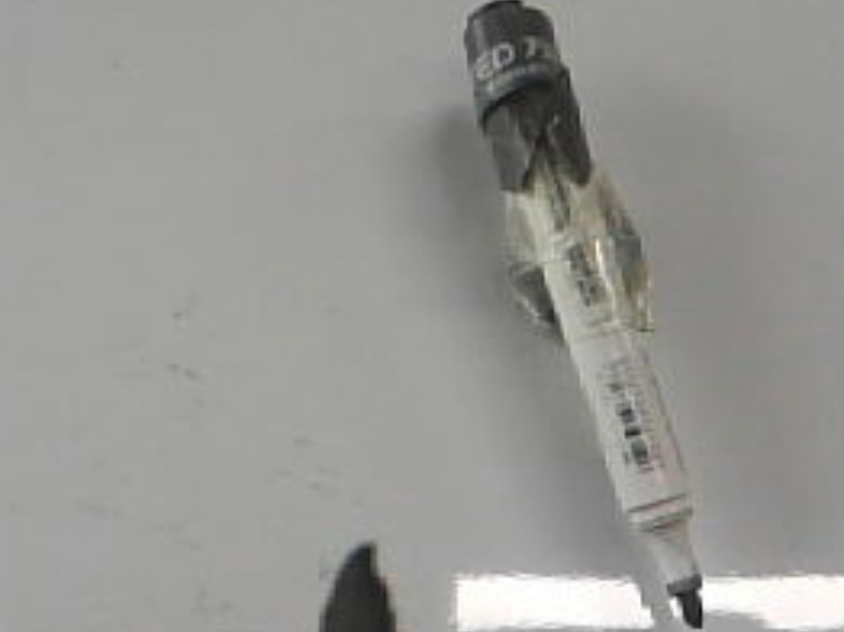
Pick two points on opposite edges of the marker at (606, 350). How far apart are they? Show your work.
Physical span: about 13.6 cm
Edge pixels: (491, 5), (698, 626)
Span in the image = sqrt((698 - 491)^2 + (626 - 5)^2) = 655 px
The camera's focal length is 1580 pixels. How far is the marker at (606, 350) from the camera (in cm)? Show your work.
Distance from the camera = focal length * physical span / span in the image = 1580 * 13.6 / 655 = 32.8 cm
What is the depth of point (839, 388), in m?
0.342
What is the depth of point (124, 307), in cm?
35.2
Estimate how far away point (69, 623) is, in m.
0.337
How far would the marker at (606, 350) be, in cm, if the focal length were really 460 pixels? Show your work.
Distance from the camera = focal length * physical span / span in the image = 460 * 13.6 / 655 = 9.6 cm
